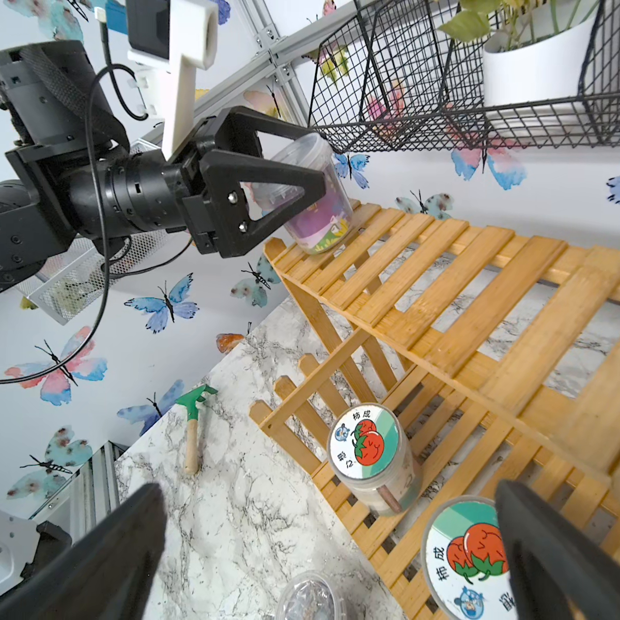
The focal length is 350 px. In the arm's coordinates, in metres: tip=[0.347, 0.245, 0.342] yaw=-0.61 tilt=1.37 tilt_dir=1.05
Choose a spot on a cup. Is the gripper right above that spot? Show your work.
Cup: at (323, 228)
Where the gripper would land: below the picture
Gap right in the picture ≈ -0.012 m
Gap up in the picture ≈ 0.206 m
Picture right, in the arm's axes = (cos(yaw), sin(yaw)) = (cos(-0.61), sin(-0.61)) = (0.820, -0.573)
Picture up, in the arm's axes = (-sin(yaw), cos(yaw)) = (0.573, 0.820)
Move = gap right × picture right + gap up × picture up = -0.012 × (0.820, -0.573) + 0.206 × (0.573, 0.820) = (0.108, 0.176) m
Target = tip + move = (0.347, 0.245) + (0.108, 0.176) = (0.455, 0.421) m
Distance to move = √(0.108² + 0.176²) = 0.206 m
Lined up (within 0.02 m)? 0.206 ≥ 0.02, so no
